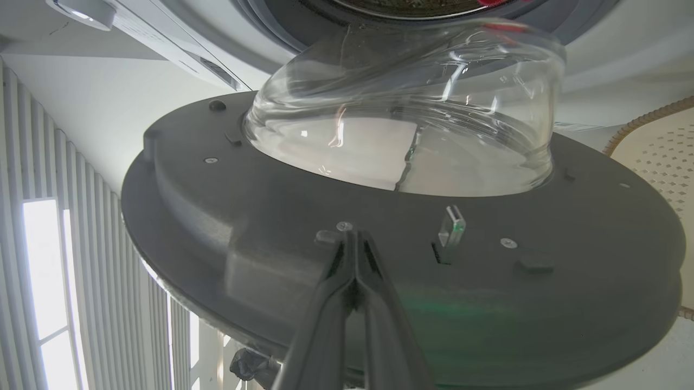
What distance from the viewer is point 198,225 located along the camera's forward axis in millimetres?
131

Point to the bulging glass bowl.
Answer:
[401,136]

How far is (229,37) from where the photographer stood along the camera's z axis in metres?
0.296

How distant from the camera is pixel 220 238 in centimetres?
12.5

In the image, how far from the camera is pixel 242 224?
127mm

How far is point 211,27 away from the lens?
0.918 feet
